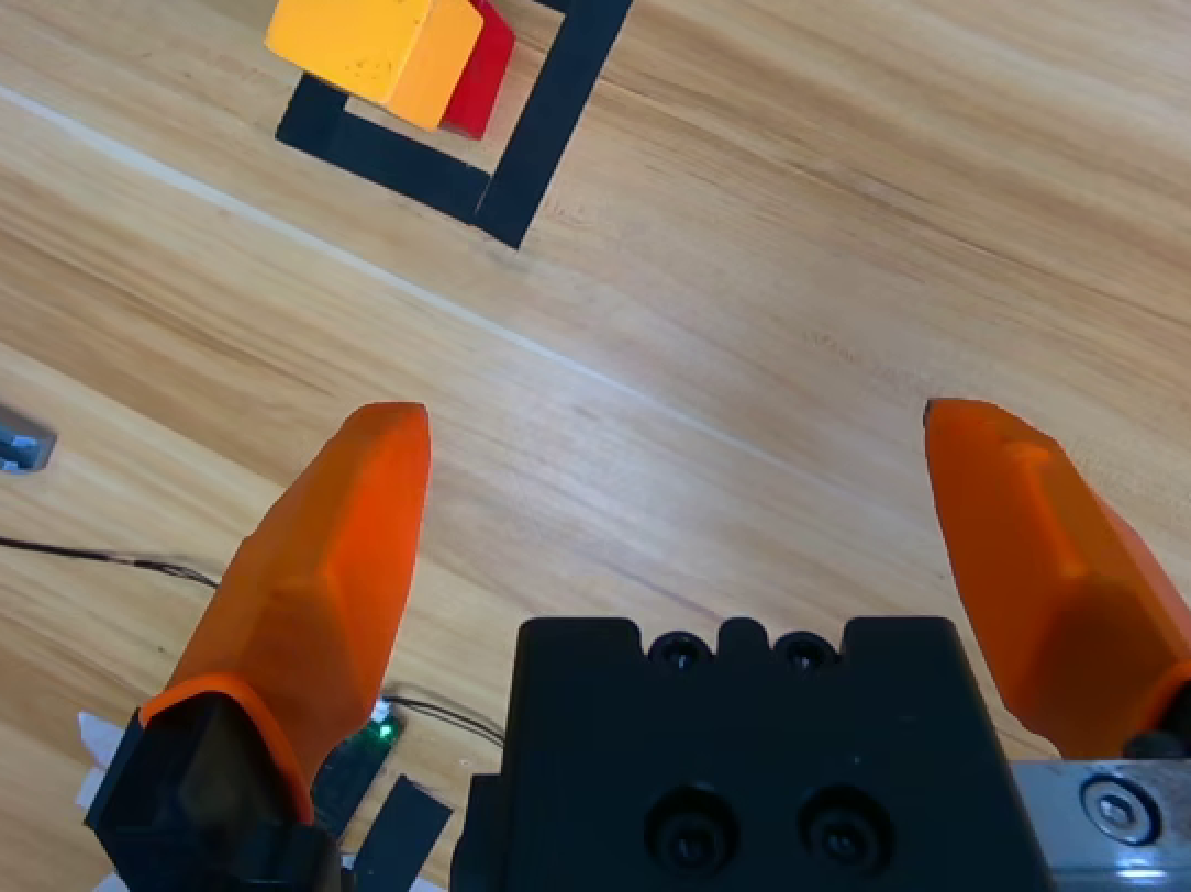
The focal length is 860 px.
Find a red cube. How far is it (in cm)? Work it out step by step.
Location: (475, 69)
Opposite edges: (471, 137), (489, 2)
Size in pixels = sqrt((489 - 471)^2 + (137 - 2)^2) = 136 px
Real size: about 4.4 cm
Depth = focal length * real size / size in pixels = 860 * 4.4 / 136 = 27.8 cm
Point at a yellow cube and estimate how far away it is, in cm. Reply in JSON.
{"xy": [368, 20], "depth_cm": 23.2}
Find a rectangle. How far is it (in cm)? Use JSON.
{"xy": [550, 102], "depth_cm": 30.8}
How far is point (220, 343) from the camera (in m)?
0.327
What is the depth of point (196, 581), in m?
0.334
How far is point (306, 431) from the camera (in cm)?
32.6
